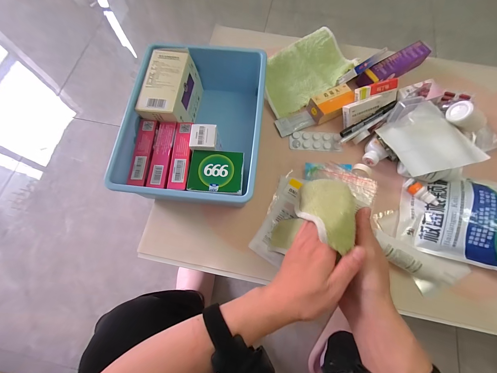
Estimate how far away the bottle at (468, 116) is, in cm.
44.1
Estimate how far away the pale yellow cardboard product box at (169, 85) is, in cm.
44.9
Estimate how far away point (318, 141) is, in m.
0.481
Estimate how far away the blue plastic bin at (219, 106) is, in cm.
44.2
